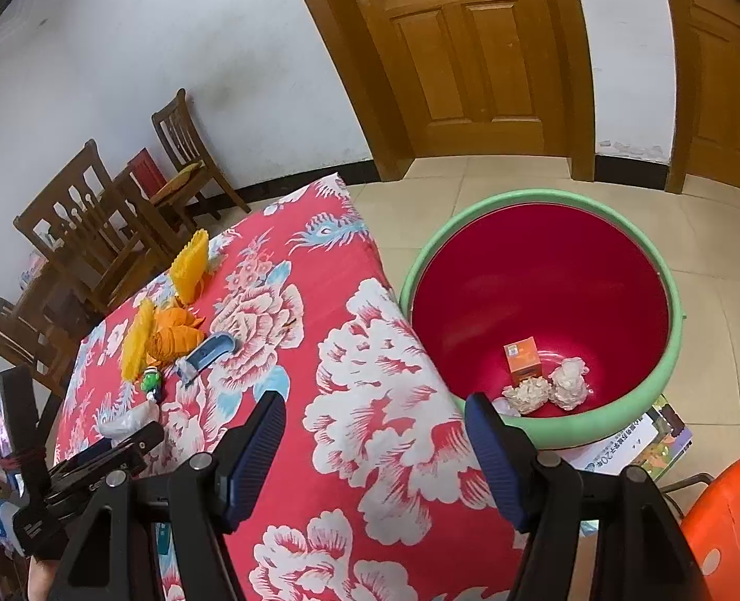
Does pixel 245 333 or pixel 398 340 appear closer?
pixel 398 340

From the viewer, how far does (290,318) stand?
262 millimetres

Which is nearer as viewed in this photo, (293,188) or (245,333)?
(245,333)

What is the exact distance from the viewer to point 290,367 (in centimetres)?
22.8

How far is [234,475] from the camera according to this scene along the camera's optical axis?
69 millimetres

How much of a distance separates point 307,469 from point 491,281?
0.938 feet

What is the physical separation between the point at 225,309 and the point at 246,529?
0.708ft

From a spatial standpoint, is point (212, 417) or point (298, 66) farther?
point (298, 66)

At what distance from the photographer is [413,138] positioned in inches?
57.76

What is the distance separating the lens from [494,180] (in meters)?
1.233

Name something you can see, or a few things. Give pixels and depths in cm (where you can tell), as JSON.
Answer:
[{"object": "printed booklet", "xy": [641, 447]}, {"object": "orange box", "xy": [523, 359], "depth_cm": 39.5}]

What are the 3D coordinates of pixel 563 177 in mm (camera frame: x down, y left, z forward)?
(-526, -806, 1102)

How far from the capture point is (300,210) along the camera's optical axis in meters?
0.388

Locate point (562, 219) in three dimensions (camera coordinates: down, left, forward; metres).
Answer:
(-0.086, -0.198, 0.283)

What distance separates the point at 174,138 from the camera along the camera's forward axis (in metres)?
1.539

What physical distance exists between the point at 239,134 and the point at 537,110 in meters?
1.539

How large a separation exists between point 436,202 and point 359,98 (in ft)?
1.854

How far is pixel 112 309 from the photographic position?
37.47 inches
